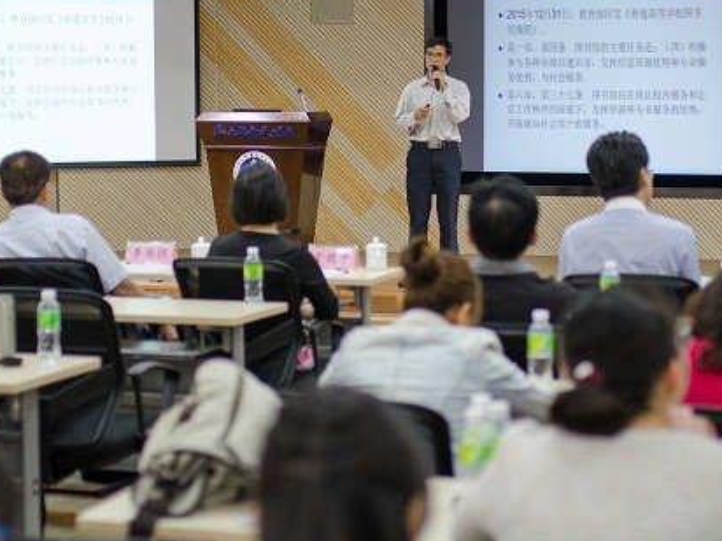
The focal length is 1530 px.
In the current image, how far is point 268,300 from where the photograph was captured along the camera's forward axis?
5671 millimetres

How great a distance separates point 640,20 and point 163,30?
3.73m

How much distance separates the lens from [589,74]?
11313 millimetres

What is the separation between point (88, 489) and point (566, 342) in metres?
3.76

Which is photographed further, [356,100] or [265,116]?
[356,100]

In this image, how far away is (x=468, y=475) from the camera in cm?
296

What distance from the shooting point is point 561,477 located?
2116 millimetres

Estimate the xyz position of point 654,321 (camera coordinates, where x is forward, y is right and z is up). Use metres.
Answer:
(2.22, 0.43, -0.07)

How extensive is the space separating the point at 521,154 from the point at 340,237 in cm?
170

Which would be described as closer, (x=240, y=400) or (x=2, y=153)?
(x=240, y=400)

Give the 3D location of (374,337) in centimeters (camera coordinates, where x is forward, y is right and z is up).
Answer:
(331, 3, -14)

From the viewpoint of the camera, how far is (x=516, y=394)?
130 inches

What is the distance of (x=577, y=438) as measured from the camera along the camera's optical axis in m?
2.14

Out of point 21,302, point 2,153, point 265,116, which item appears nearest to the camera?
point 21,302

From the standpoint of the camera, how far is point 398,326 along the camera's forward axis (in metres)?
3.32

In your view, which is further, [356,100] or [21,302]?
[356,100]

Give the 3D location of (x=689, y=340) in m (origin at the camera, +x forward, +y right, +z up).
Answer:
(3.45, 0.75, -0.16)

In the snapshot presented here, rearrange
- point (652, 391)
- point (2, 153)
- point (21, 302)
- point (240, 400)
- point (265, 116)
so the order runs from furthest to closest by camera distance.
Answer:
1. point (2, 153)
2. point (265, 116)
3. point (21, 302)
4. point (240, 400)
5. point (652, 391)

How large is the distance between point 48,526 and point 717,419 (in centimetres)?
295

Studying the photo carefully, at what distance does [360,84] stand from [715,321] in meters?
9.18

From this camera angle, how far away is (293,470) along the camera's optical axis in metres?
1.31

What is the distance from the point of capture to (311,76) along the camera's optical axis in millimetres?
12278

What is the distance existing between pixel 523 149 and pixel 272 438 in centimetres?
1030
